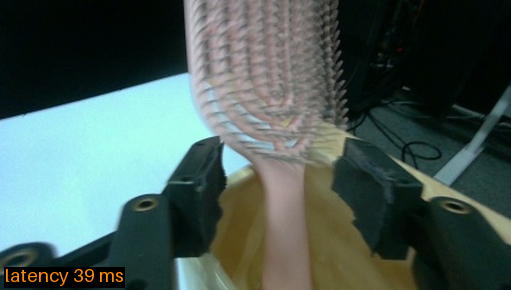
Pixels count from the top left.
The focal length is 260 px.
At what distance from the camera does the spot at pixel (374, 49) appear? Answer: 1.32 m
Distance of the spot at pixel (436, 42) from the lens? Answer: 1.46 m
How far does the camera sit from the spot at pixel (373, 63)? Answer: 1.56 m
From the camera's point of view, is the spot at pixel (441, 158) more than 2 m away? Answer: No
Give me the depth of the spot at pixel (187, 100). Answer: 0.40 m
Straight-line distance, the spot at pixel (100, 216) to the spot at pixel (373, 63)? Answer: 1.66 m
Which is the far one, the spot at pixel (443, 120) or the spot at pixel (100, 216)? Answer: The spot at pixel (443, 120)
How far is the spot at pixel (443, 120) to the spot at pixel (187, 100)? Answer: 1.75 m
